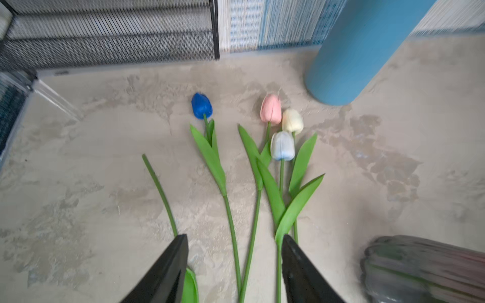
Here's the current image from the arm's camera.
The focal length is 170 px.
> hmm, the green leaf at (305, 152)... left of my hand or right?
Easy: right.
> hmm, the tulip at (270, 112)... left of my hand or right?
Easy: right.
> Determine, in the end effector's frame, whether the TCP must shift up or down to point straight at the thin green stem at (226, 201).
It's down.
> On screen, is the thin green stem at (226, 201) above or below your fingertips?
The thin green stem at (226, 201) appears above the fingertips in the photo.
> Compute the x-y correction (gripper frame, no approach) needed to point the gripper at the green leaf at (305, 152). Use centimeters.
Move the gripper 11.8 centimeters right and 4.0 centimeters down.
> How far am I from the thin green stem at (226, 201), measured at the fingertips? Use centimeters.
My estimate: 15.3 centimeters.
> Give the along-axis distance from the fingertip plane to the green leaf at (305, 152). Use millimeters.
173 millimeters from the fingertips.
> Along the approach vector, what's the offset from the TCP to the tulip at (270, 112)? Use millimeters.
209 millimeters forward.
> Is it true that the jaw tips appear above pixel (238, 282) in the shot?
Yes.
